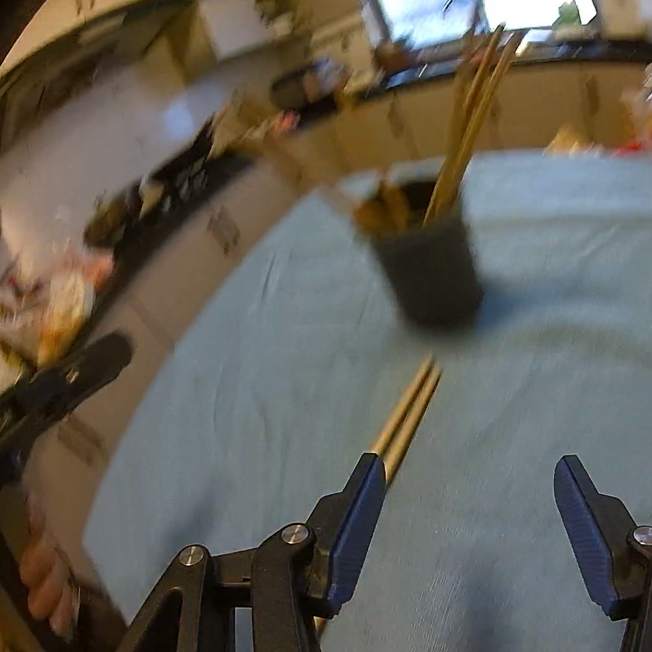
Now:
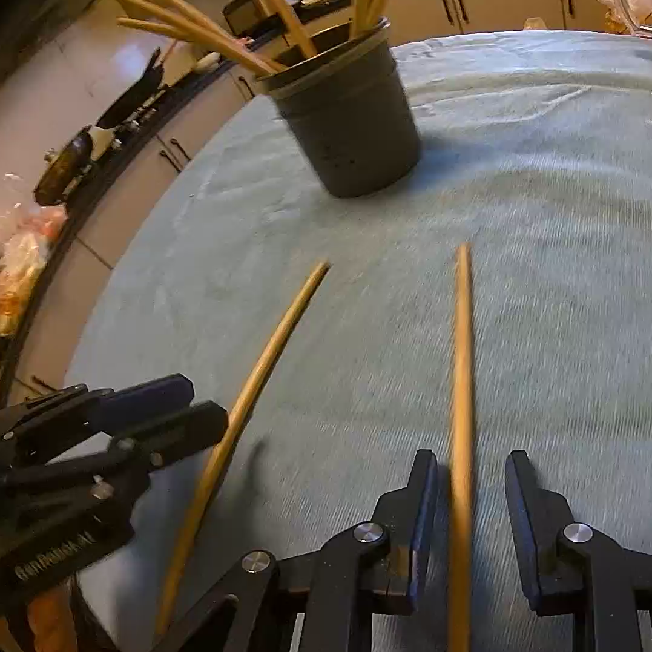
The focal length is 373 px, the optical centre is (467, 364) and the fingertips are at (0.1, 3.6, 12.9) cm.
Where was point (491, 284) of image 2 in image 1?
[544, 418]
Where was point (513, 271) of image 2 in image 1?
[560, 407]
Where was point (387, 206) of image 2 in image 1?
[458, 345]
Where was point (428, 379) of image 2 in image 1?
[498, 493]
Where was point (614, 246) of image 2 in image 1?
[635, 386]
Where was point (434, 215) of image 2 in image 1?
[497, 357]
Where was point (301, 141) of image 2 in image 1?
[391, 283]
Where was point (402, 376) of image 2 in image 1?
[480, 490]
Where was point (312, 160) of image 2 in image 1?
[397, 299]
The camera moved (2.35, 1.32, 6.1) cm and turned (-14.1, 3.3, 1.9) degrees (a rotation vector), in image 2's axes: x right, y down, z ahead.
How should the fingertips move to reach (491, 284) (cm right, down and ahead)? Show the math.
Match in image 1: (544, 418)
Lens distortion: too large to triangulate
Depth by eye ≈ 16.2 cm
Right of the camera = (x − centre x) × depth / focal length = (491 − 467) × 16.2 / 373 = 1.0 cm
Down from the camera = (y − centre y) × depth / focal length = (284 − 364) × 16.2 / 373 = -3.5 cm
From the fingertips = (right, down, depth) − fingertips = (1.0, -3.5, 16.2) − (0.1, 3.6, 12.9) = (0.9, -7.1, 3.3) cm
Is that point where the fingertips would close? no
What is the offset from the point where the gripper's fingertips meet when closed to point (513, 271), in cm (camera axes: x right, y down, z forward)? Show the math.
Match in image 1: (560, 407)
Lens distortion: too large to triangulate
Depth by eye ≈ 16.3 cm
Right of the camera ≈ 2.1 cm
Down from the camera ≈ -4.2 cm
From the fingertips = (right, down, depth) − fingertips = (2.1, -4.2, 16.3) − (0.1, 3.6, 12.9) = (2.0, -7.8, 3.4) cm
Is that point where the fingertips would close? no
